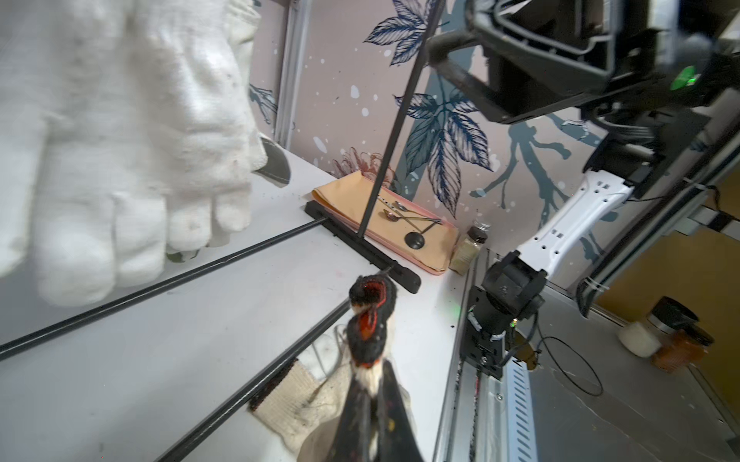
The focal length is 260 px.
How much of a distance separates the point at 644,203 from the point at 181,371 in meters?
0.909

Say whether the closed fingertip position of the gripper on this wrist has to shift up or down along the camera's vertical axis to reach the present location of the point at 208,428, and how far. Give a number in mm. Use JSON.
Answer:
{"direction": "down", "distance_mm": 138}

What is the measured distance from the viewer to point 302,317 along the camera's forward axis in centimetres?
39.6

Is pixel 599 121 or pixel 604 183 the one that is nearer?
pixel 599 121

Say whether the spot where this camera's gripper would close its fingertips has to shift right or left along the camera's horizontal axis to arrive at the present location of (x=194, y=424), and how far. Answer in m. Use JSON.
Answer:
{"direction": "left", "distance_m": 0.175}

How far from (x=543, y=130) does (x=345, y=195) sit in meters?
0.512

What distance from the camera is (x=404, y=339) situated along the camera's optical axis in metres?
0.425

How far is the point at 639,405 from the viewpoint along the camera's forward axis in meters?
0.475

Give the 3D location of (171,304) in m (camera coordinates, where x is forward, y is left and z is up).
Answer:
(0.347, 0.263, -0.098)

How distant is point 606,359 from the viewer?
547mm

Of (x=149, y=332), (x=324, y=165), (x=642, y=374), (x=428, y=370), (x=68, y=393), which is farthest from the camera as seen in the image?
(x=324, y=165)

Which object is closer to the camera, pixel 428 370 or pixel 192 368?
pixel 192 368

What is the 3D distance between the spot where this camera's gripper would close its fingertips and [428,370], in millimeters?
351

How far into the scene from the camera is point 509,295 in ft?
1.381

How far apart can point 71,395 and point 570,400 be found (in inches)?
26.10

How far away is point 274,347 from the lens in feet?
1.143

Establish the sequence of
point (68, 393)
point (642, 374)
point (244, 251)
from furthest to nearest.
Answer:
point (642, 374) → point (244, 251) → point (68, 393)

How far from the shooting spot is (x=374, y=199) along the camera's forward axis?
1.684ft

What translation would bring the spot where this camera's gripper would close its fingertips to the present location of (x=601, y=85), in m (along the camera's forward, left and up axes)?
(0.045, -0.126, 0.121)

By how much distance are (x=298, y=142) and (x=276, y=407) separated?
80.4cm

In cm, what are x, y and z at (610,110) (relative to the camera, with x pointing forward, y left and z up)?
(18.1, -17.0, 7.6)

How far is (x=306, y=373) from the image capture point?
1.065 feet

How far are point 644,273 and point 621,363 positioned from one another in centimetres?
23.2

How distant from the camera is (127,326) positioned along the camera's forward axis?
309 mm

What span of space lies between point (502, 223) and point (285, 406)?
680 millimetres

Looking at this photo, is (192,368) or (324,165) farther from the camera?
(324,165)

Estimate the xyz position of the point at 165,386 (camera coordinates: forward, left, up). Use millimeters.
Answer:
(277, 217, -161)
